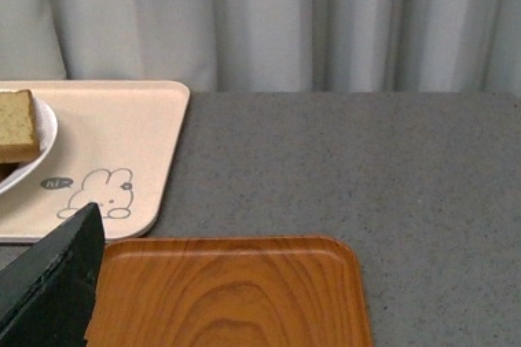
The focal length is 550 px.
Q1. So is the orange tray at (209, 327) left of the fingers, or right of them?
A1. left

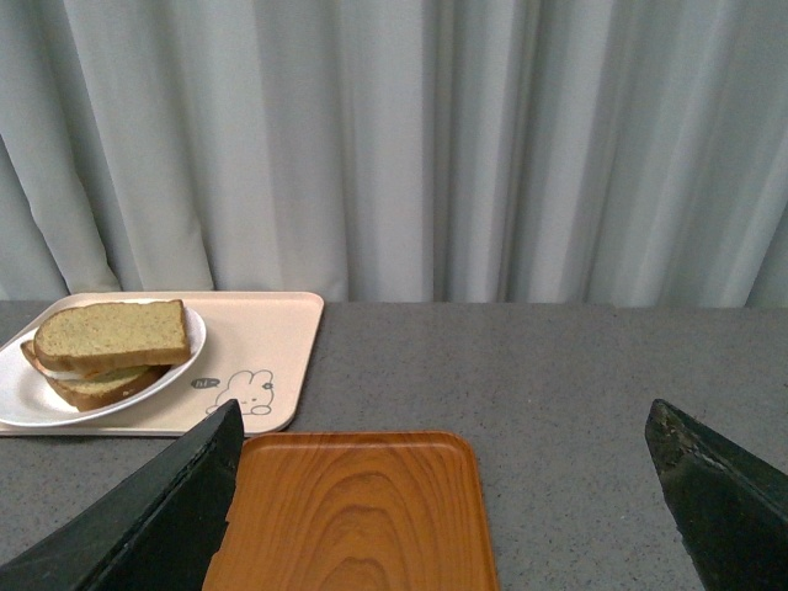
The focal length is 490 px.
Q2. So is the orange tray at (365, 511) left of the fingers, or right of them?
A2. left

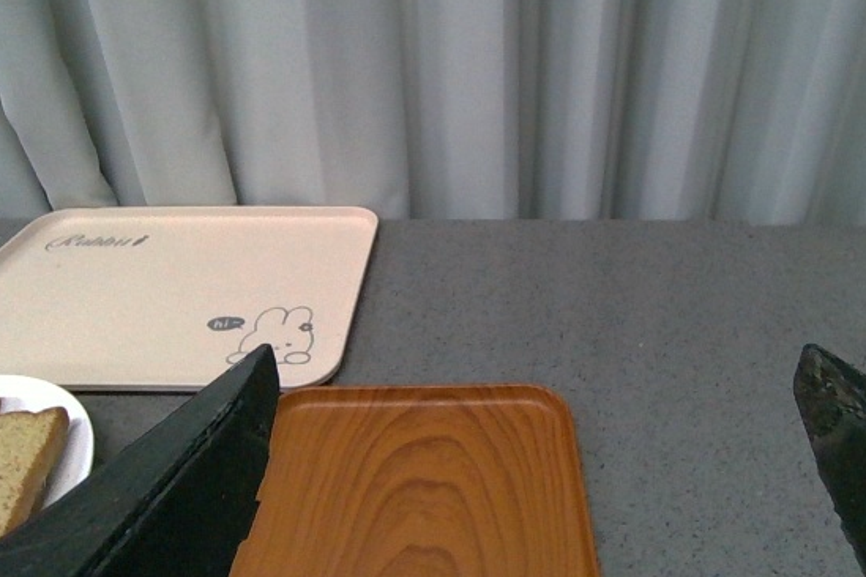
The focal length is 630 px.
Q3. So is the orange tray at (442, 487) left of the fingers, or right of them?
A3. left

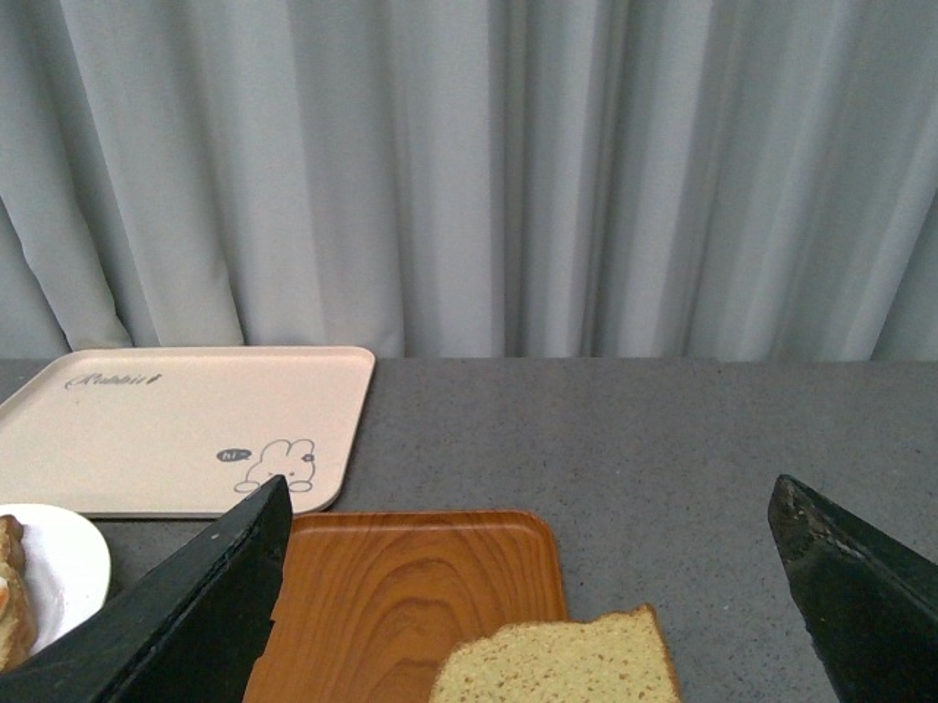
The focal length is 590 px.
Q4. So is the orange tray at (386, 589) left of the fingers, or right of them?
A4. left

